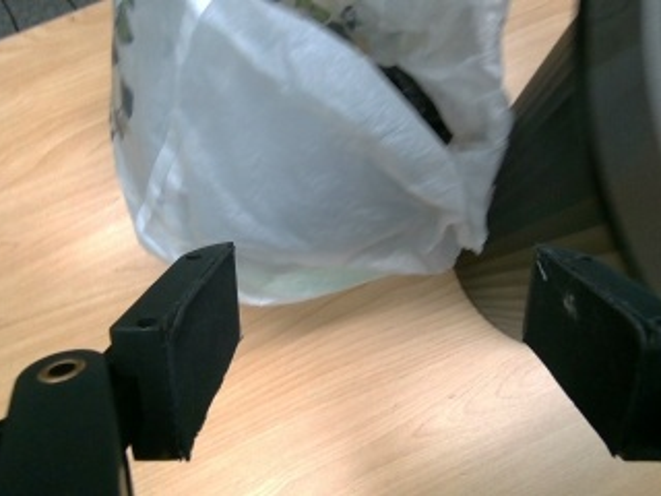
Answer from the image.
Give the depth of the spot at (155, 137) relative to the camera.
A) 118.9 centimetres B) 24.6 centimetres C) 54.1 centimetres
B)
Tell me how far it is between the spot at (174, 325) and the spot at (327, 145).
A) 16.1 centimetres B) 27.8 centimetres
A)
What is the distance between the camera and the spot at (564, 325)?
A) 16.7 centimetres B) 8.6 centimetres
B)
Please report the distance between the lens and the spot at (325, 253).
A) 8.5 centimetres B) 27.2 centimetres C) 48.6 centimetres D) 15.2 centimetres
B)
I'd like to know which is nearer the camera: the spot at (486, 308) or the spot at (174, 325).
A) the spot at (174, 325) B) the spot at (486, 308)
A)
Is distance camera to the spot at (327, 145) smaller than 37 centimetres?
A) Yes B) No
A)
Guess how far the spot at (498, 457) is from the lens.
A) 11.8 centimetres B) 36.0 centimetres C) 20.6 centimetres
B)
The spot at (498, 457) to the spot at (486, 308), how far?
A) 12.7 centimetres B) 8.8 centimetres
A)
